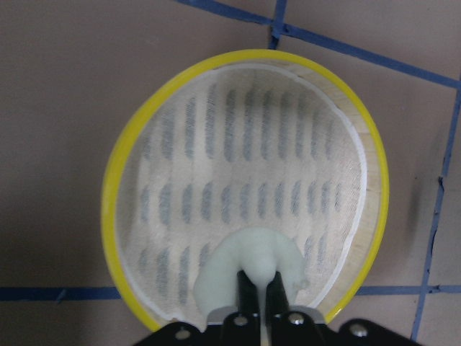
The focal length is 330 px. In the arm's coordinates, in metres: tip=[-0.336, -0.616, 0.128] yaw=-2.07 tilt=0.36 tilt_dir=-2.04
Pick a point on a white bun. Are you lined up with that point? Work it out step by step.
White bun: at (222, 271)
Where the gripper would land: (214, 250)
Offset right in the picture ≈ -0.009 m (measured parallel to the ground, though from here the point appears right of the landing spot)
Offset up in the picture ≈ 0.003 m
Picture right, in the arm's axes = (cos(yaw), sin(yaw)) = (cos(-2.07), sin(-2.07)) = (-0.479, -0.878)
Picture up, in the arm's axes = (-sin(yaw), cos(yaw)) = (0.878, -0.479)
Move = offset right × picture right + offset up × picture up = -0.009 × (-0.479, -0.878) + 0.003 × (0.878, -0.479) = (0.007, 0.006) m
Target = tip + move = (-0.336, -0.616) + (0.007, 0.006) = (-0.329, -0.610) m
Length of the move = √(0.007² + 0.006²) = 0.009 m
Lined up (within 0.02 m)? 0.009 < 0.02, so yes
